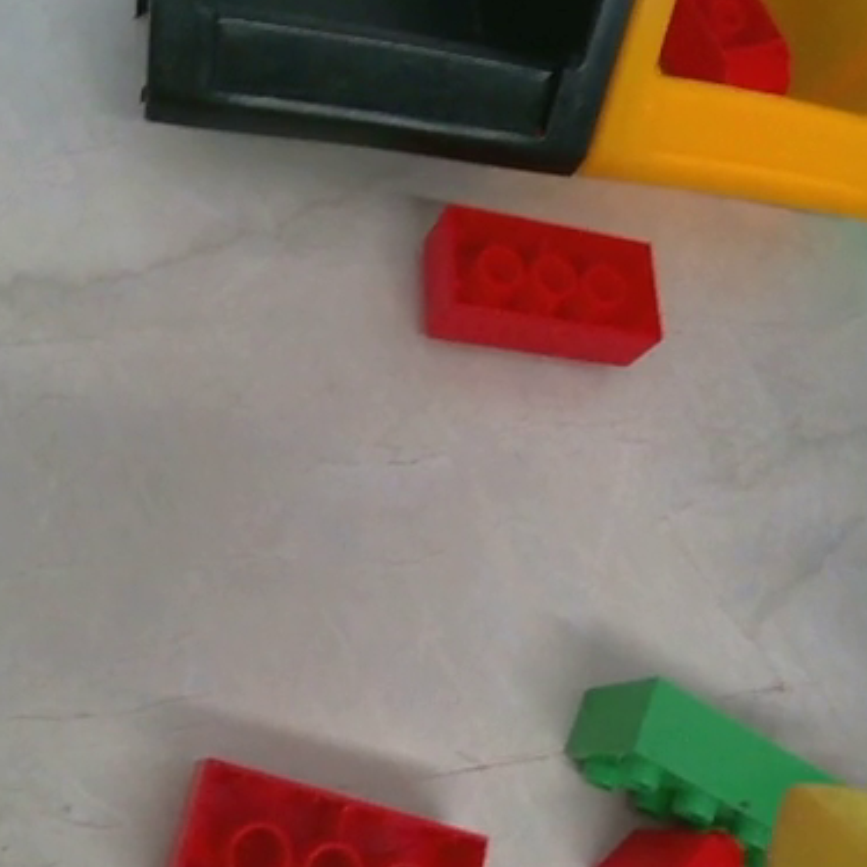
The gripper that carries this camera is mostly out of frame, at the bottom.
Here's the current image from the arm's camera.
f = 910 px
State the gripper-frame displacement from the fingertips to the black container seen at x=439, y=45. Use a full sentence.
Along the gripper's own axes, the black container is offset from the fingertips by 2.2 centimetres right, 7.4 centimetres up and 18.8 centimetres forward.

Need the left-right offset of the green brick seen at x=691, y=763 wrt the fingertips. Use a full sentence.
Relative to the jaws, the side-to-side position of the green brick seen at x=691, y=763 is 7.7 centimetres right.

Please state the horizontal and vertical adjustment that aligns the gripper's axis with the red lego seen at x=283, y=863. Use a full sentence.
Pointing the fingers straight at the red lego seen at x=283, y=863 calls for a shift of 1.4 centimetres left and 7.6 centimetres down.

What's the forward offset of the red lego seen at x=283, y=863 from the fingertips along the tool axis? Use a full sentence.
The axial distance from the jaws to the red lego seen at x=283, y=863 is 6.5 centimetres.

How far forward along the gripper's pointing direction does the green brick seen at x=691, y=763 sit relative to the gripper's fingertips? Use a full sentence.
For the fingertips to be even with the green brick seen at x=691, y=763, the arm must advance 9.1 centimetres.

